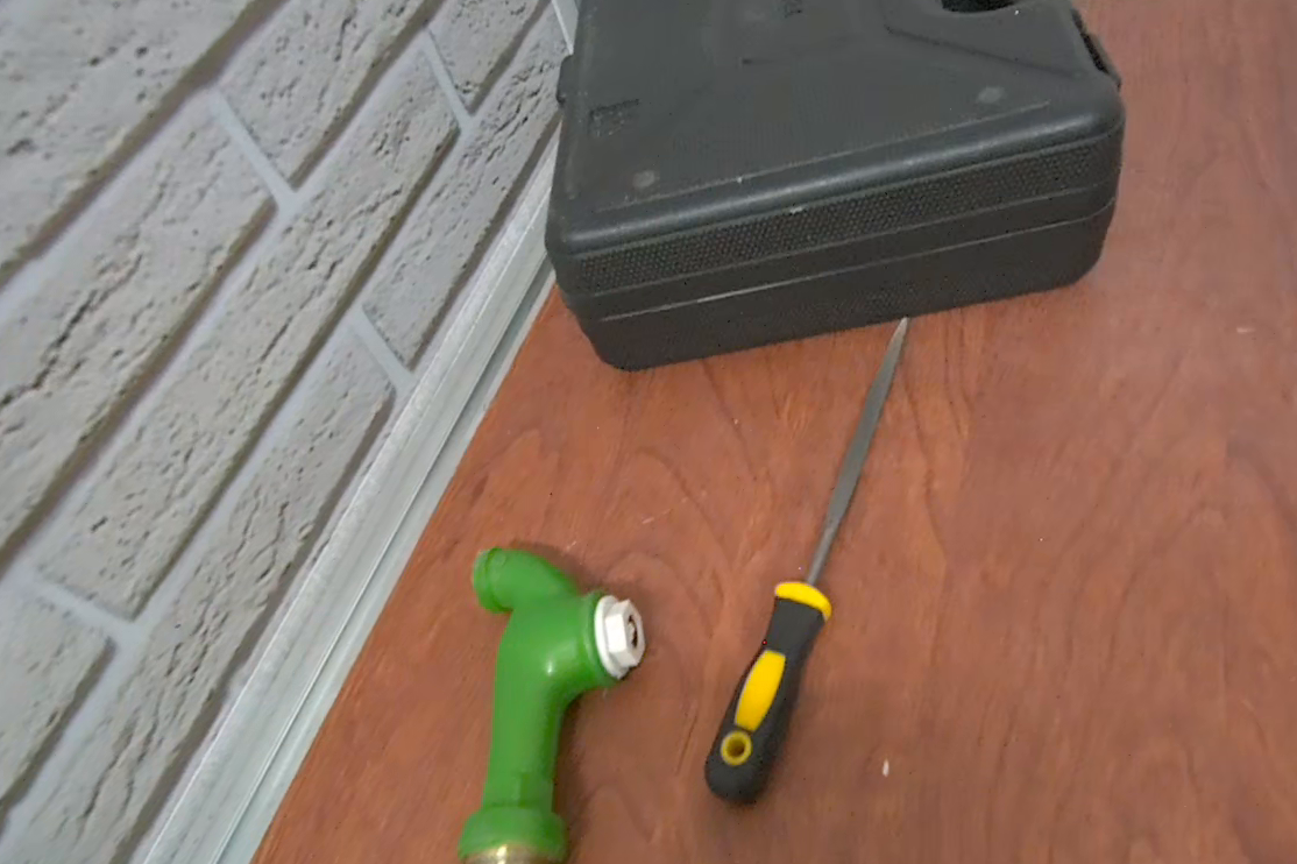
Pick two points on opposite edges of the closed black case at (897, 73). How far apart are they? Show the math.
Physical size ≈ 18.2 cm
Edge pixels: (559, 140), (1092, 35)
Size in pixels = √((1092 − 559)² + (140 − 35)²) = 543 px
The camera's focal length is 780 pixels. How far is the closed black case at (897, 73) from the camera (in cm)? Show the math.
Distance = focal length × physical size / size in pixels = 780 × 18.2 / 543 = 26.1 cm
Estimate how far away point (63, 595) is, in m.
0.258
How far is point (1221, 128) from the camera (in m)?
0.312
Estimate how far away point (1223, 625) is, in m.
0.213
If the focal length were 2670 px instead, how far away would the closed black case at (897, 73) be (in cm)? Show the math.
Distance = focal length × physical size / size in pixels = 2670 × 18.2 / 543 = 89.5 cm
